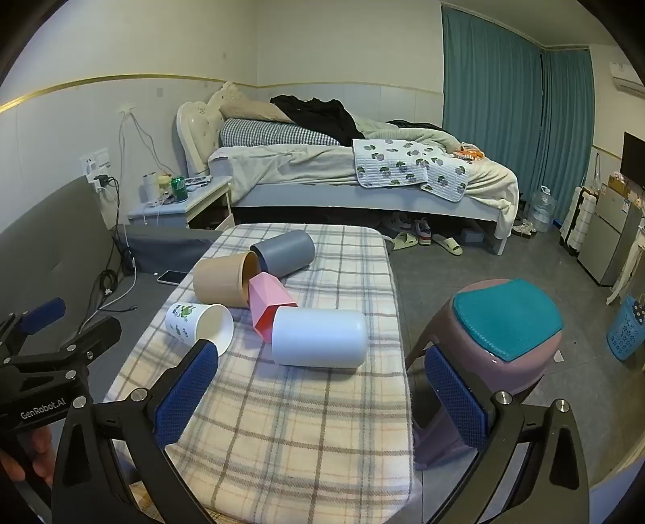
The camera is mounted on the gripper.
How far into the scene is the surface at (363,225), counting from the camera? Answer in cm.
Roughly 164.0 cm from the viewpoint.
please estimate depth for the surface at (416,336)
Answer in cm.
Roughly 94.3 cm.
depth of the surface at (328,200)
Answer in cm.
135.6 cm from the camera.
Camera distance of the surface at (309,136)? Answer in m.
Depth: 1.332 m.
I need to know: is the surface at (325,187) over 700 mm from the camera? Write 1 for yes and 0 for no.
1
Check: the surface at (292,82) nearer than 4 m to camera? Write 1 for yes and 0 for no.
1
